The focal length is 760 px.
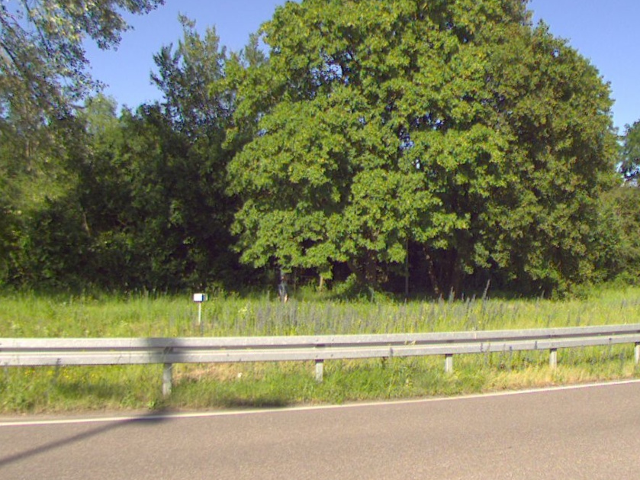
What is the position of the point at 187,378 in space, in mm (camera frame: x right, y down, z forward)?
(-1648, 1654, 9444)

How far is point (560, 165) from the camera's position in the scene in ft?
72.7

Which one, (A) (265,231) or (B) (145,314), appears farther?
(A) (265,231)

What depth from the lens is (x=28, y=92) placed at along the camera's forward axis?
20.7m

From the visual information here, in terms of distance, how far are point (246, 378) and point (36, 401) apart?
249cm

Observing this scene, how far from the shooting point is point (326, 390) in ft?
30.7

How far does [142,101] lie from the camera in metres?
31.4

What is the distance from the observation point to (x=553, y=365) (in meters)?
11.0

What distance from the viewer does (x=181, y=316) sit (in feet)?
53.0

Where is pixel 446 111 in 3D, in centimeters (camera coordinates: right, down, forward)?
(345, -336, 2055)

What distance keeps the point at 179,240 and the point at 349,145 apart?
12.5 metres

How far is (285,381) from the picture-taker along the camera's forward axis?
30.9 feet

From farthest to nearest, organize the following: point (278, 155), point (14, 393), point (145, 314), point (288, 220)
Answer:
1. point (288, 220)
2. point (278, 155)
3. point (145, 314)
4. point (14, 393)

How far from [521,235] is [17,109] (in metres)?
15.8

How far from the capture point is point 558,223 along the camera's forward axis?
2338 cm

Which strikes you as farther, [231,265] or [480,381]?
[231,265]

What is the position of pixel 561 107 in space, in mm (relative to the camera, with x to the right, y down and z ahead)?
(7002, -3688, 21741)

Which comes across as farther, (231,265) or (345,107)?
(231,265)

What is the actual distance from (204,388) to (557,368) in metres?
5.32

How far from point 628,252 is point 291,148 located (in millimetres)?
31817

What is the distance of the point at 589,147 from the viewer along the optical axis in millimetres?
23474

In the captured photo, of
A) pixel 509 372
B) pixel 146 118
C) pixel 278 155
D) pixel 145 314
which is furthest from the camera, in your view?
pixel 146 118

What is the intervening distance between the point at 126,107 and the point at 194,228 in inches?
236
